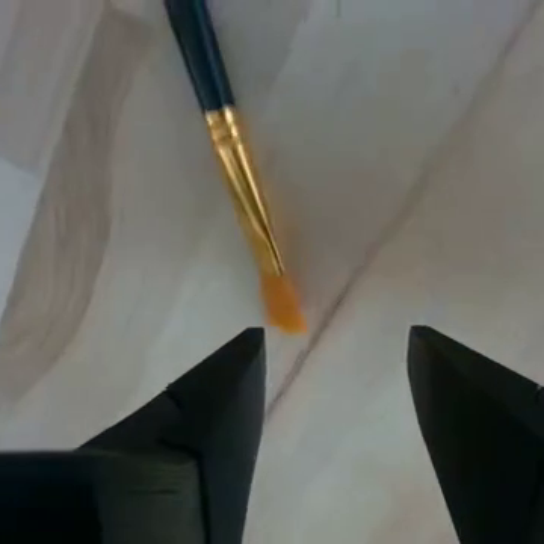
The gripper, to aim squarely at the gold ferrule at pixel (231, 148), must move in the image up.
The gold ferrule is at a depth of 0.120 m.
The gripper's remaining advance to be level with the thin paintbrush is 0.023 m.
The TCP must translate sideways to align with the gold ferrule, by 0.027 m to the left.
Horizontally, the thin paintbrush is offset from the gripper to the left.
